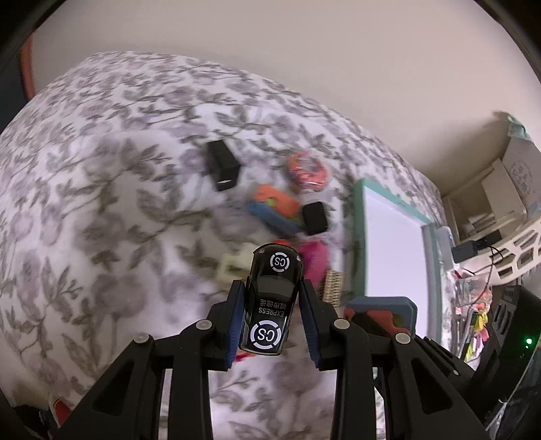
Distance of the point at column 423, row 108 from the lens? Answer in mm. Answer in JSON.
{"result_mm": 362}
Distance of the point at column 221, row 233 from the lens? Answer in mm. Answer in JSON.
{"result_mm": 230}
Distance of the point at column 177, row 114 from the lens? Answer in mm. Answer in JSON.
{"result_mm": 277}
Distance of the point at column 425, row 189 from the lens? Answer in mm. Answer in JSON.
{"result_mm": 479}
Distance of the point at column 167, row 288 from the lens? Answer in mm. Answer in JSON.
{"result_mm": 187}
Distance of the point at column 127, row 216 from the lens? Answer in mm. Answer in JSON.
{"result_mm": 197}
